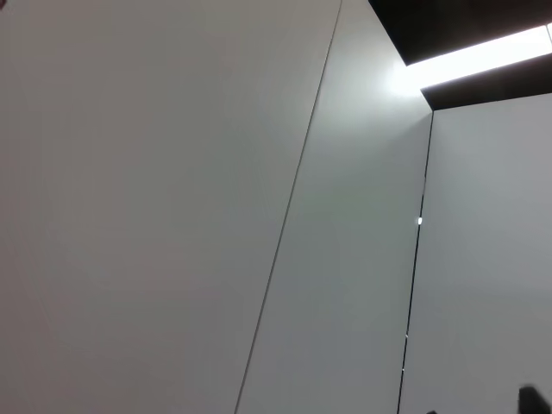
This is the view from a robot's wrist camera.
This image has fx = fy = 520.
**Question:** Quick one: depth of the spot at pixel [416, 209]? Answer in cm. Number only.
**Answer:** 101.5

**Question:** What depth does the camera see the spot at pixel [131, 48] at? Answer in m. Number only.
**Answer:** 0.502

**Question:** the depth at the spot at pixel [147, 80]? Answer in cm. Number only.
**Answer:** 51.2

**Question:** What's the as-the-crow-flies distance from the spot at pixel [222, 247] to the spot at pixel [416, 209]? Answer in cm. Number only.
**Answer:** 55.9

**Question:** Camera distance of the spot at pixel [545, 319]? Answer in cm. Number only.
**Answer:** 79.0

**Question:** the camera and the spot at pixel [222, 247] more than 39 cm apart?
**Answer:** yes

